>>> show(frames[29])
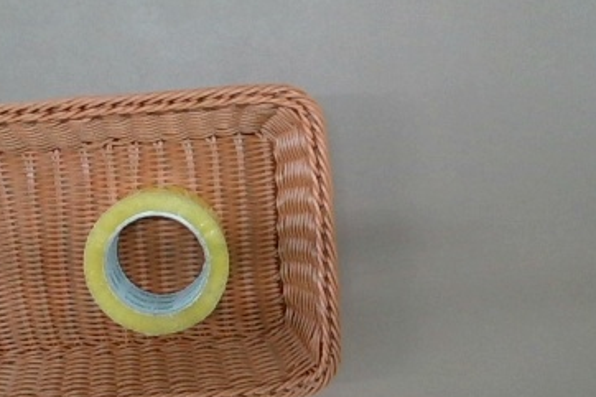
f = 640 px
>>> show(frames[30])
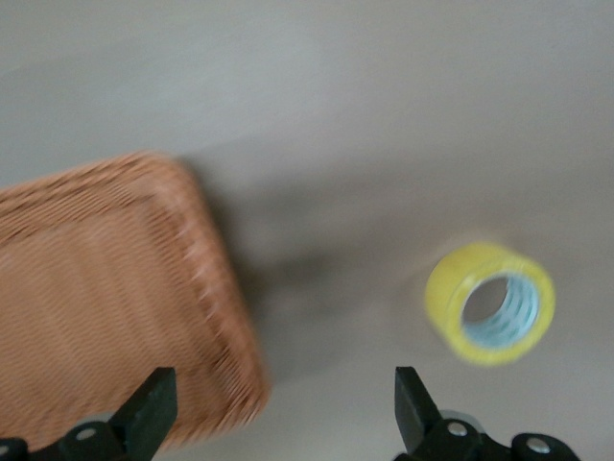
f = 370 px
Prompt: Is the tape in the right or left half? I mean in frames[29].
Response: left

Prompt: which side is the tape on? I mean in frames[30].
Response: right

